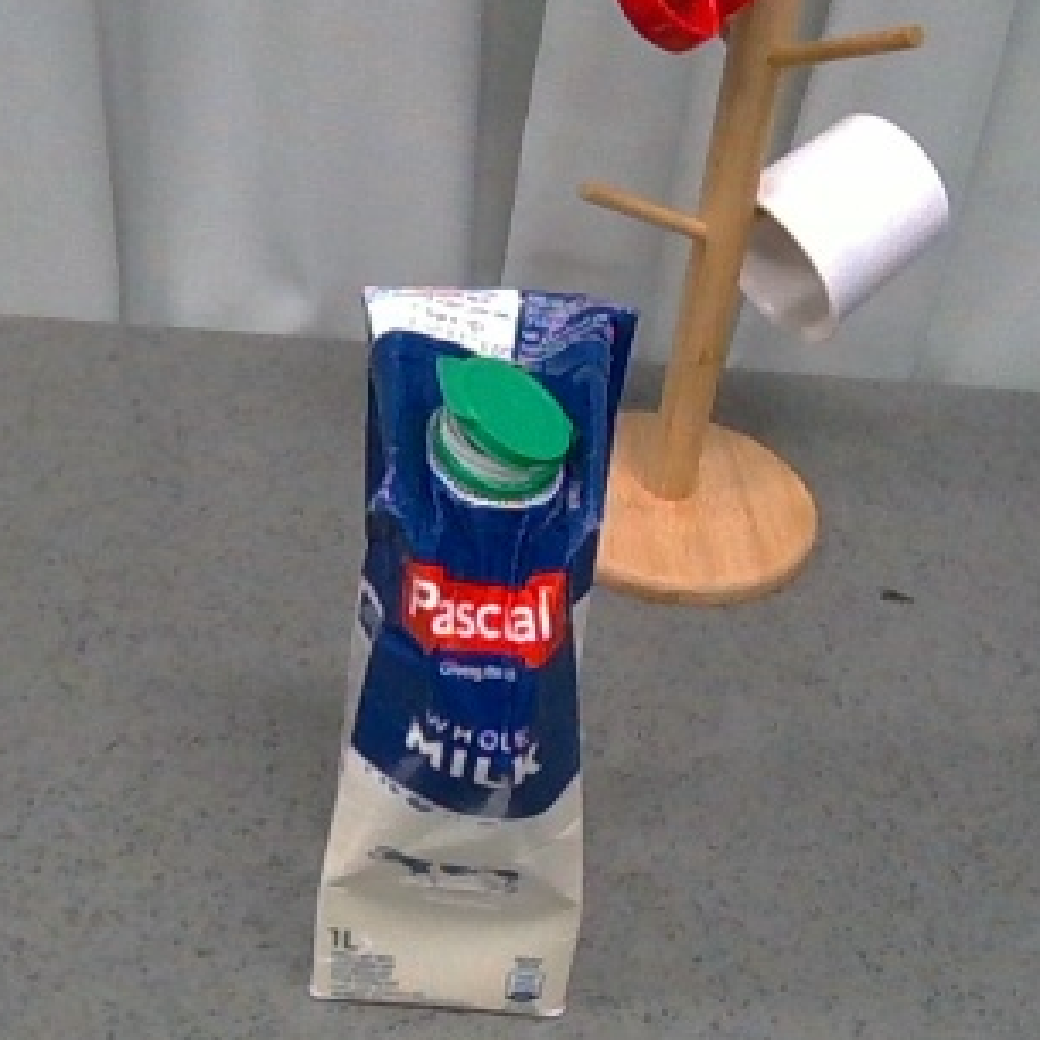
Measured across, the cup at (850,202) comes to 0.06 metres.
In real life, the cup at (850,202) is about 0.09 metres long.
